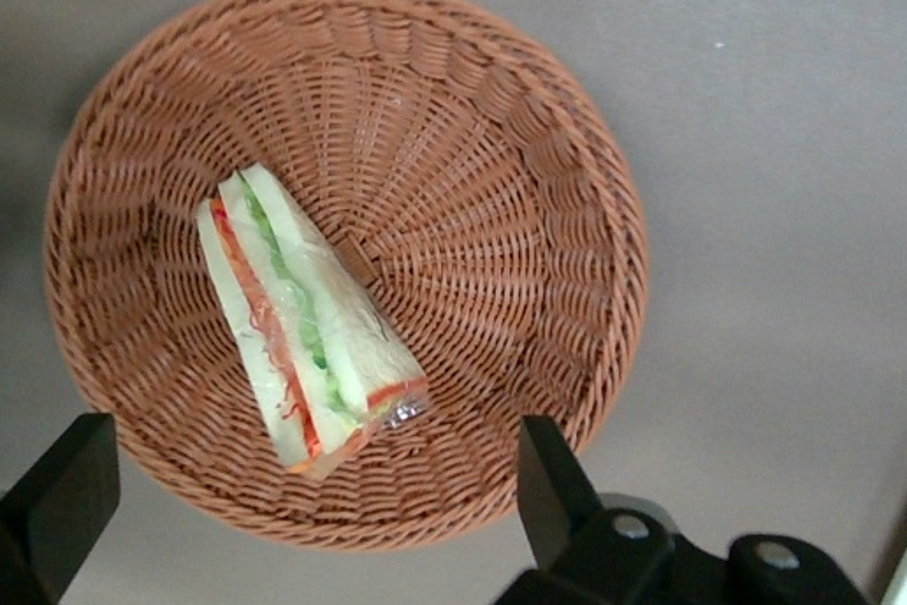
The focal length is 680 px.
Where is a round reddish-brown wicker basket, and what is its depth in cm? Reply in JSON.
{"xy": [510, 127], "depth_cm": 34.0}
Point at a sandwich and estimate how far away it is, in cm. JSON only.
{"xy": [308, 312], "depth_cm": 29.5}
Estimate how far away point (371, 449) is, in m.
0.391
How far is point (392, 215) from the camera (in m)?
0.358
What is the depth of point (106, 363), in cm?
35.8
